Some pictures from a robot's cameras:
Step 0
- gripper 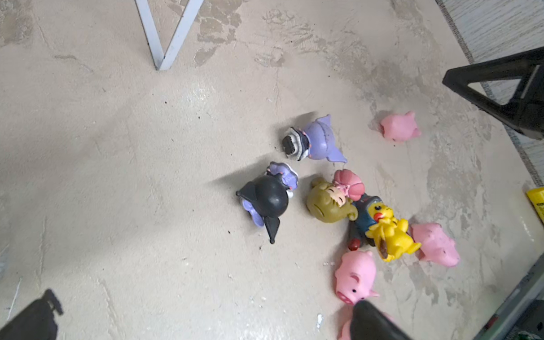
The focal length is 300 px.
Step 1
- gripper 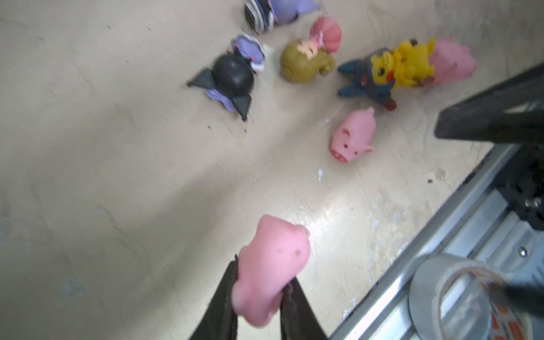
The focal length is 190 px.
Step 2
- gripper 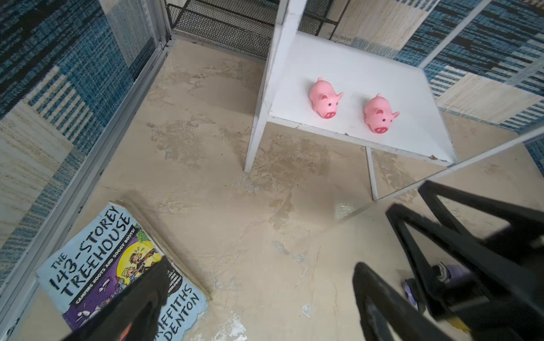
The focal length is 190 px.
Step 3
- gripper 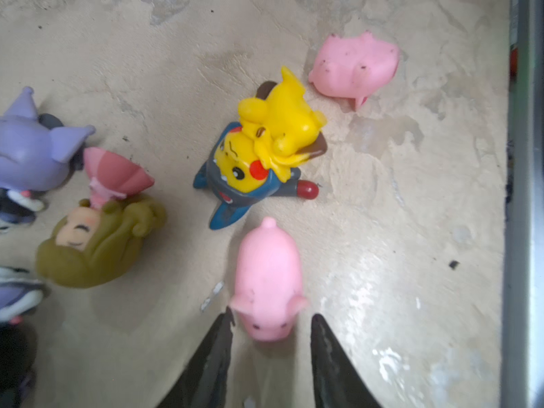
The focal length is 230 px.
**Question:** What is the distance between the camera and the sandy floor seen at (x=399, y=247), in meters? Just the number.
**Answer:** 0.126

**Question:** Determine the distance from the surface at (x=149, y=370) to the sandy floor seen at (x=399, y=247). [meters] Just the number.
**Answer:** 0.137

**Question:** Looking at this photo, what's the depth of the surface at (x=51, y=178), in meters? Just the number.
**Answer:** 0.113

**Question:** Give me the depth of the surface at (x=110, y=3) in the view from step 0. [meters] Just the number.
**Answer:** 0.255

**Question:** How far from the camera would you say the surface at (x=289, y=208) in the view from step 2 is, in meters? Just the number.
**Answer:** 0.366

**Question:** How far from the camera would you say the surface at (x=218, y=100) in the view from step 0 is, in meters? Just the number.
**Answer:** 0.299

